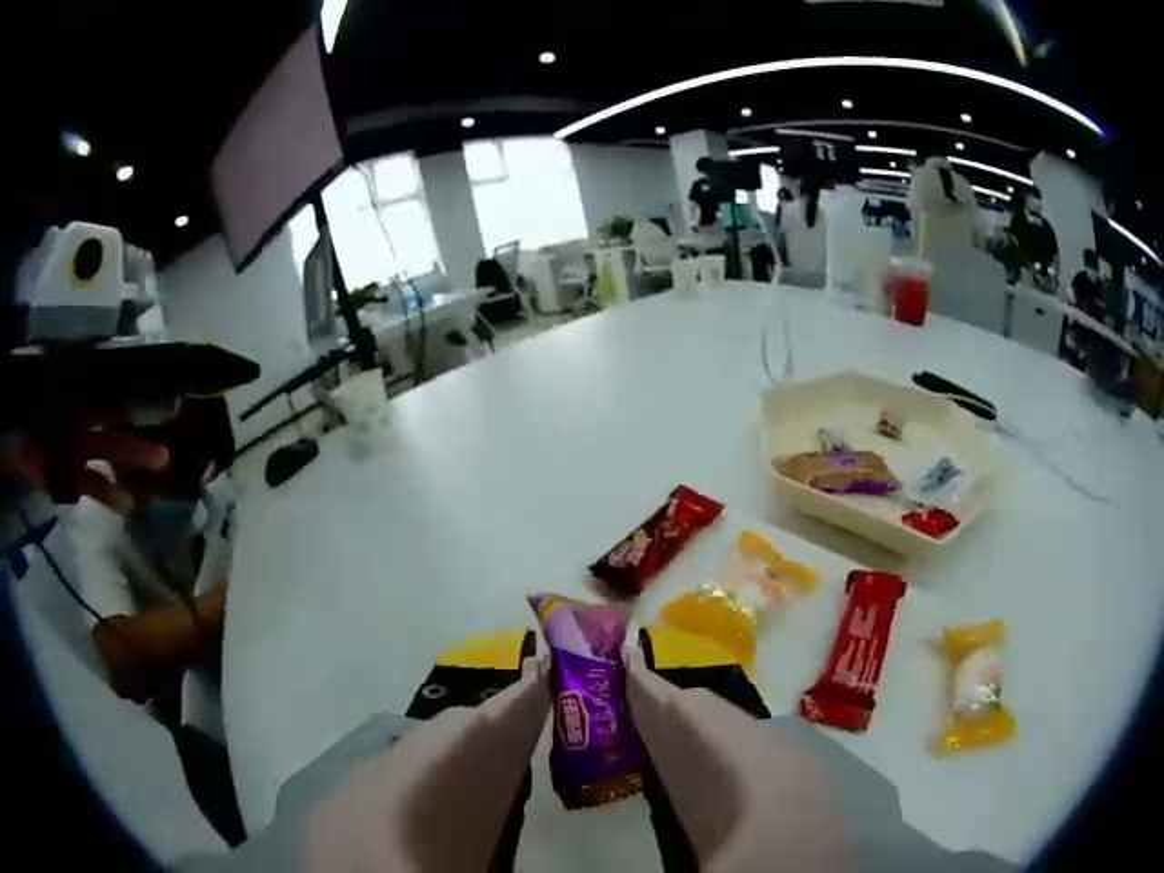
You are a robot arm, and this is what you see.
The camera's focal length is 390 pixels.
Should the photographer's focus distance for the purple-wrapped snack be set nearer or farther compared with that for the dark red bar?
nearer
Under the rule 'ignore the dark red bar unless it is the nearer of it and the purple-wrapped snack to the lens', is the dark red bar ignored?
yes
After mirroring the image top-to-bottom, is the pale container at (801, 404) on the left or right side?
right
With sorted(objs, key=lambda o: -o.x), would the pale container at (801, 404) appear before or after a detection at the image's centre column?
before
